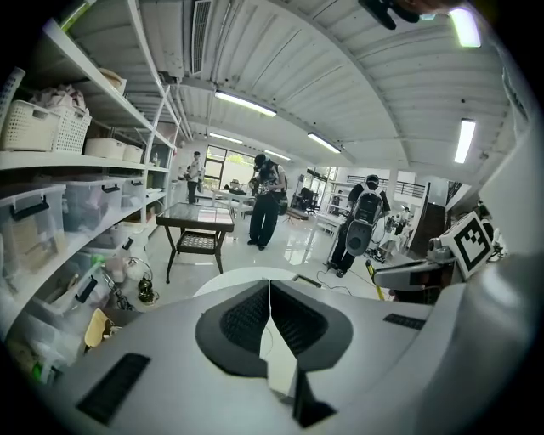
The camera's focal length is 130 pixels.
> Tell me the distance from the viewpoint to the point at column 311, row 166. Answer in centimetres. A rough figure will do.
461 centimetres
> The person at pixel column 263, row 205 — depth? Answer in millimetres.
2057 millimetres
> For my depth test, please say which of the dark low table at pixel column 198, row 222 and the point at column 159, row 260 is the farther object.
The point at column 159, row 260
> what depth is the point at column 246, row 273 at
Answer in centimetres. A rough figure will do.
47 centimetres
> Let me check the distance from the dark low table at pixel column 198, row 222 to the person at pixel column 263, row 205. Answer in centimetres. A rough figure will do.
127 centimetres
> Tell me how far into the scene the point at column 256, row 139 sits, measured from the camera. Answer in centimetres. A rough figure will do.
409 centimetres
